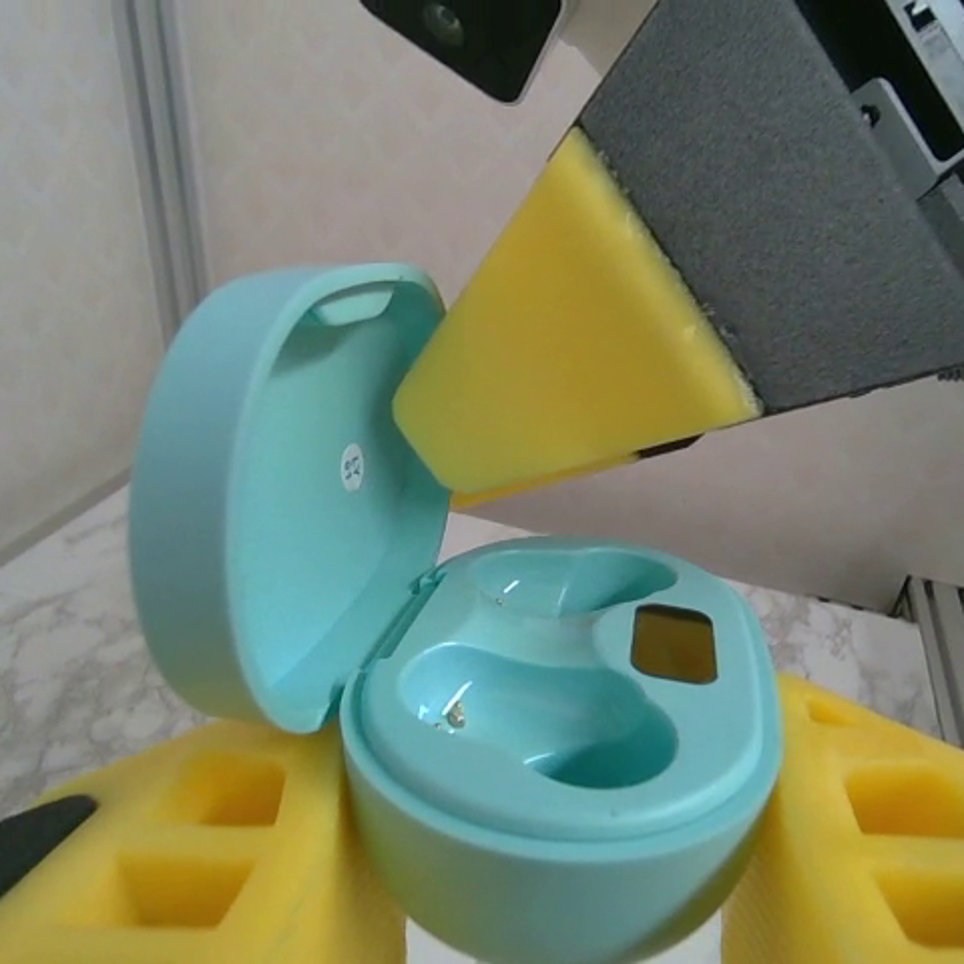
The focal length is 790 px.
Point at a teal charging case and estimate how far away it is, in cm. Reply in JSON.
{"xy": [553, 707], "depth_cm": 7.3}
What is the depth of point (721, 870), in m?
0.060
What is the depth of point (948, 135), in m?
0.101
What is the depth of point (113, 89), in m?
0.638
